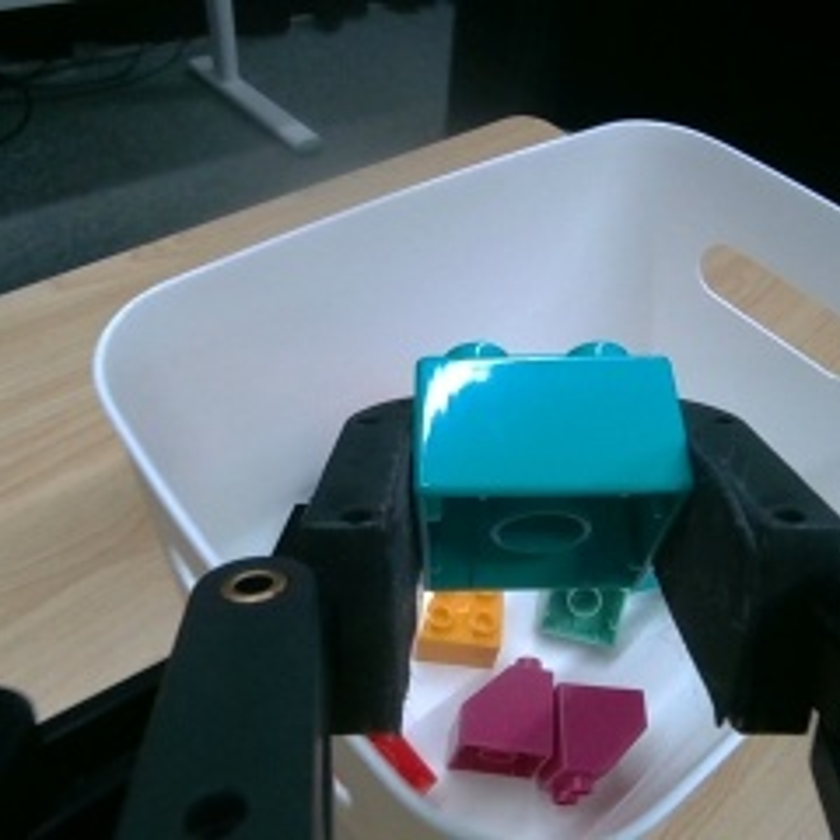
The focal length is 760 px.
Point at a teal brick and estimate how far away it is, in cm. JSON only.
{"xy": [551, 470], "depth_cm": 8.9}
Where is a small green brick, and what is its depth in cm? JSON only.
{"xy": [582, 614], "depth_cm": 30.2}
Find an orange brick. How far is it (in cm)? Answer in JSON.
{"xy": [460, 628], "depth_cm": 28.7}
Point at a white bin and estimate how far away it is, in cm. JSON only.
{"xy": [838, 264], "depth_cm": 29.2}
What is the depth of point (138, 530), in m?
0.33
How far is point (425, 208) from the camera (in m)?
0.26
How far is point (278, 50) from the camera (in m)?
2.09
